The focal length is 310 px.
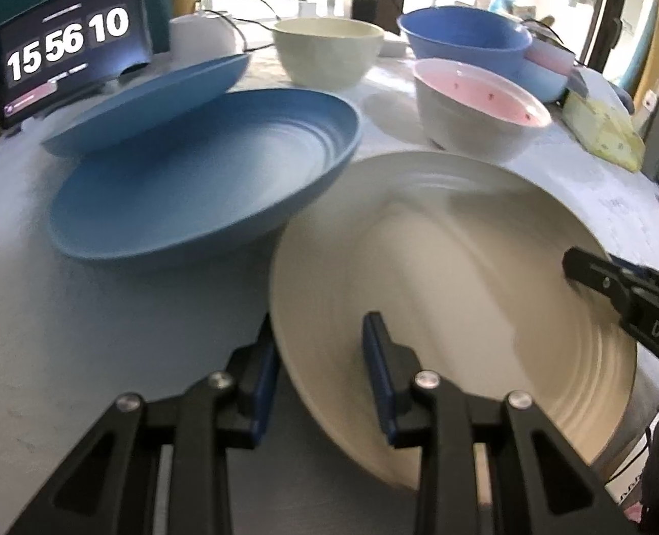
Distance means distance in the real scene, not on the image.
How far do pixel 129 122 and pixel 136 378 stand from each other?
0.460 feet

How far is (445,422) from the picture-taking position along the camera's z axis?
0.064m

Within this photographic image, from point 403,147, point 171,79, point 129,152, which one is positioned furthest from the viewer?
point 171,79

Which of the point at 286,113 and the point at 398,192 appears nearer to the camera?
the point at 398,192

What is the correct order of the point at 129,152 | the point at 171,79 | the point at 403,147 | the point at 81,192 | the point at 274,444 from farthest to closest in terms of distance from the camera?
the point at 171,79 → the point at 403,147 → the point at 129,152 → the point at 81,192 → the point at 274,444

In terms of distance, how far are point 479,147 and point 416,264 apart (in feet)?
0.357

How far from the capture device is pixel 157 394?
0.357 ft

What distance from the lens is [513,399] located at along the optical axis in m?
0.069

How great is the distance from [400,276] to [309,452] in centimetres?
9.1

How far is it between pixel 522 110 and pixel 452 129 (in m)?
0.097

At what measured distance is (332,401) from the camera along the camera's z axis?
10.4cm

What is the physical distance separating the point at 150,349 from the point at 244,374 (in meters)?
0.067

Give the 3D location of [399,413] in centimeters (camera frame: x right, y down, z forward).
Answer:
(1.8, 3.9, 7.4)

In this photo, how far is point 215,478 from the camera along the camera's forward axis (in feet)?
0.162

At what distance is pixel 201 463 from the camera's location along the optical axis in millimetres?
51

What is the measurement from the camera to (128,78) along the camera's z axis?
0.291 meters

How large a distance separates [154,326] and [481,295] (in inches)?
6.33

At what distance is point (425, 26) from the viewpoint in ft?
0.988

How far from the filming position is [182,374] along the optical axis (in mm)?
116

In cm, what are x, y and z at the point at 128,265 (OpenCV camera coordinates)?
(-6.7, 0.0, 8.8)

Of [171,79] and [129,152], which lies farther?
[171,79]

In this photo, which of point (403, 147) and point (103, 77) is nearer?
point (403, 147)

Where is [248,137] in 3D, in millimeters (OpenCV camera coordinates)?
(-56, -90, 197)
